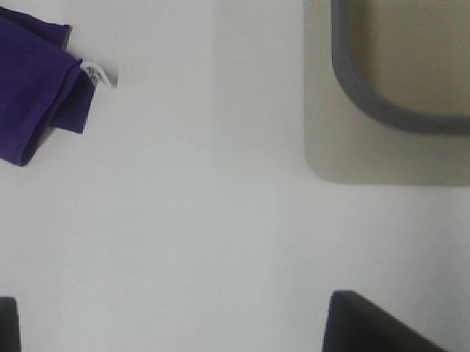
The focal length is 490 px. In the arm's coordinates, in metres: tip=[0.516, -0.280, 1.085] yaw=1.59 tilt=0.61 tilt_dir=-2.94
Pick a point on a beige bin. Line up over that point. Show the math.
Beige bin: pixel (366, 165)
Spot straight below the gripper: (206, 323)
Error right in the image ≈ 0.123 m
Error up in the image ≈ 0.116 m
Image right, in the arm's axes = (cos(yaw), sin(yaw)) = (cos(1.59), sin(1.59)) = (-0.019, 1.000)
Image up, in the arm's axes = (-sin(yaw), cos(yaw)) = (-1.000, -0.019)
Move = error right × image right + error up × image up = 0.123 × (-0.019, 1.000) + 0.116 × (-1.000, -0.019) = (-0.118, 0.121) m
Goal = tip + move = (0.516, -0.280) + (-0.118, 0.121) = (0.398, -0.159) m
Distance to move = √((-0.118)² + 0.121²) = 0.169 m
Already lined up (within 0.02 m)? 0.169 ≥ 0.02, so no
